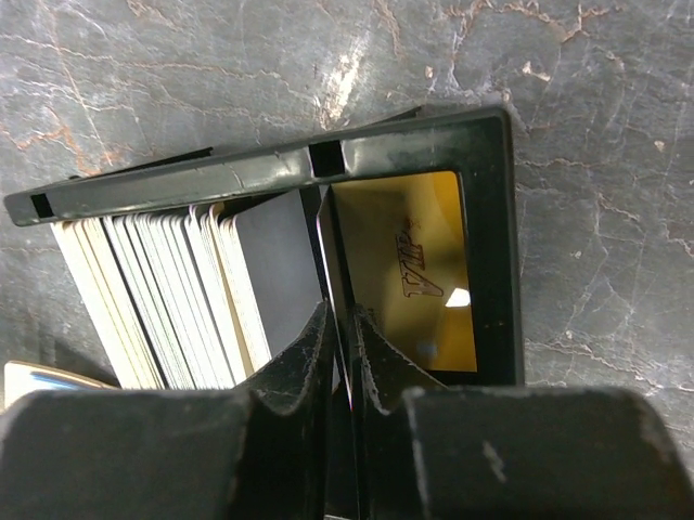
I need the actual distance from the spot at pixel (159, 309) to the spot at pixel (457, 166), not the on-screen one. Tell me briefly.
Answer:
Just about 4.7 inches.
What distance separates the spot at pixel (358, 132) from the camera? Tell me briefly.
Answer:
Maybe 3.3 inches.
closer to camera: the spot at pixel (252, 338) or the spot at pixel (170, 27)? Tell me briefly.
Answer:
That's the spot at pixel (252, 338).
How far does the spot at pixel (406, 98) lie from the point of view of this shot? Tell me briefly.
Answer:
Roughly 6.0 inches from the viewpoint.
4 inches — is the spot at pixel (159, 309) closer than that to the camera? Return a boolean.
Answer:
false
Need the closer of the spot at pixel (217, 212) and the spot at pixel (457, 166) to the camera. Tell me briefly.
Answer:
Looks like the spot at pixel (457, 166).
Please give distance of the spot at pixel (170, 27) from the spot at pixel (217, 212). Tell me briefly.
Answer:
Close to 3.7 inches.
